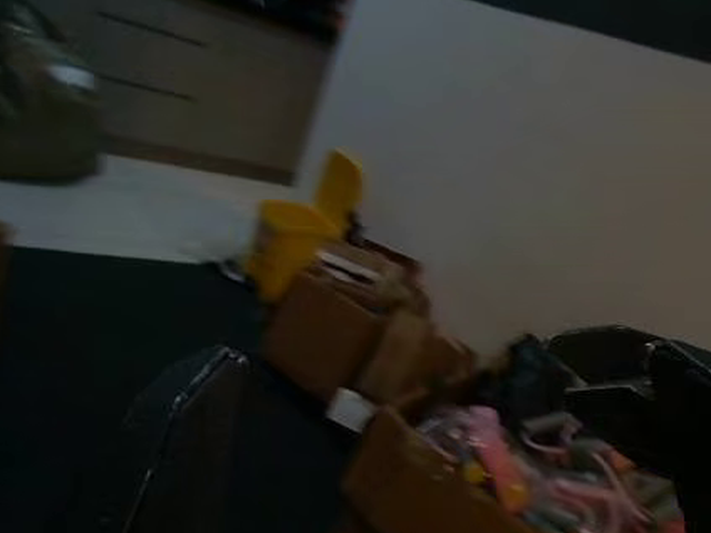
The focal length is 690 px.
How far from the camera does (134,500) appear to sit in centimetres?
7.2

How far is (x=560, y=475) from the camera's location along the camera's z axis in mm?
1025

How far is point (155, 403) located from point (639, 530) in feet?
3.445

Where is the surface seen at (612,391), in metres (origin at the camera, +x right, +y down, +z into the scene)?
(0.068, 0.033, 0.174)

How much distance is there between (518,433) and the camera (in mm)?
1104

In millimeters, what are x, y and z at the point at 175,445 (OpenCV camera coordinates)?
(-21, 21, 80)

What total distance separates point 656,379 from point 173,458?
0.073m

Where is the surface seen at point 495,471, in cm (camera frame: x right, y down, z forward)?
(19.7, 28.8, 94.2)

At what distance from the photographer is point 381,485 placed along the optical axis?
101.7cm

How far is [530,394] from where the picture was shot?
116.7 cm

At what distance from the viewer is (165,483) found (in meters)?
0.076

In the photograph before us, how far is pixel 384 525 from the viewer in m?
1.019

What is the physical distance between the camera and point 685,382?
0.306 feet

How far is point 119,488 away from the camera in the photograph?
0.239ft
